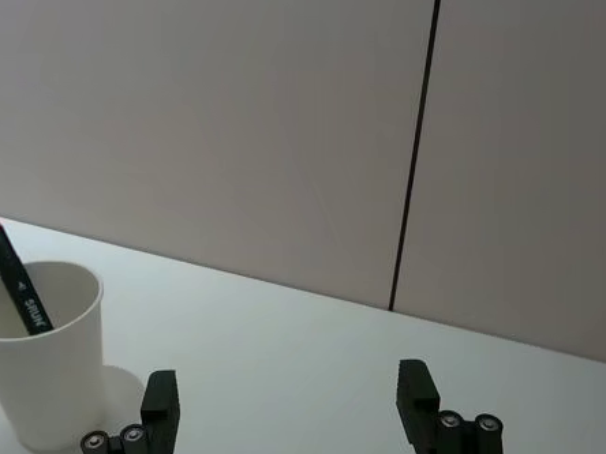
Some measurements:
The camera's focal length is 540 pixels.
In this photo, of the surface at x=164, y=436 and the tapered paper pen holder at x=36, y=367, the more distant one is the tapered paper pen holder at x=36, y=367.
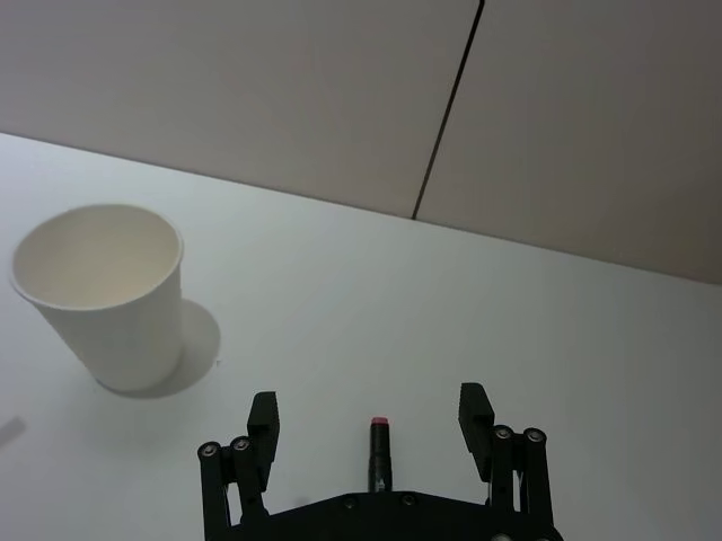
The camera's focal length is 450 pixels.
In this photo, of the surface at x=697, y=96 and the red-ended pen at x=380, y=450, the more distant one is the surface at x=697, y=96.
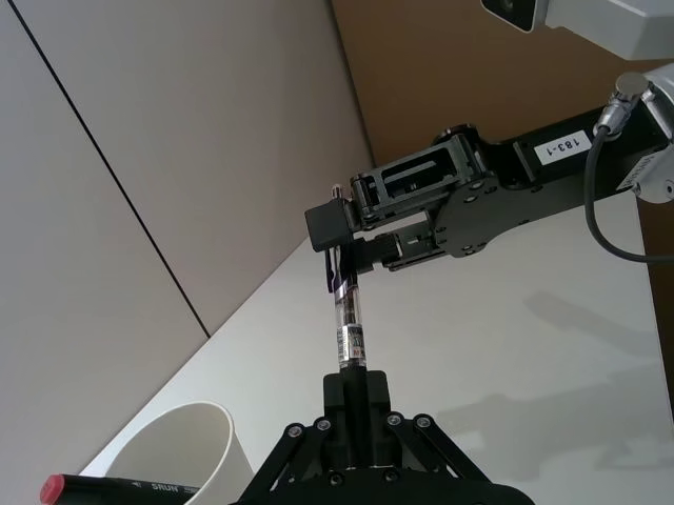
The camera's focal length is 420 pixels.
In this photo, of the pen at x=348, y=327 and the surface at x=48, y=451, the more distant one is the surface at x=48, y=451.
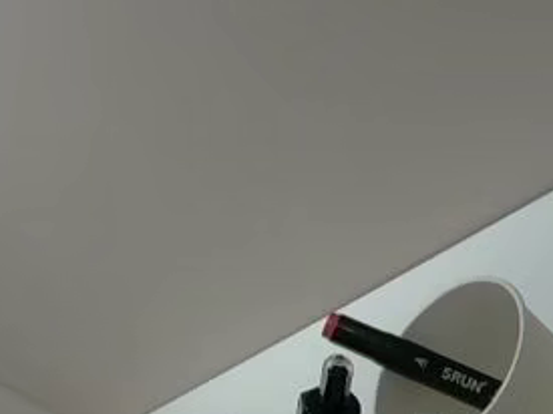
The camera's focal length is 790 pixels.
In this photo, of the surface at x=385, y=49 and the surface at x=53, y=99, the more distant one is the surface at x=53, y=99.
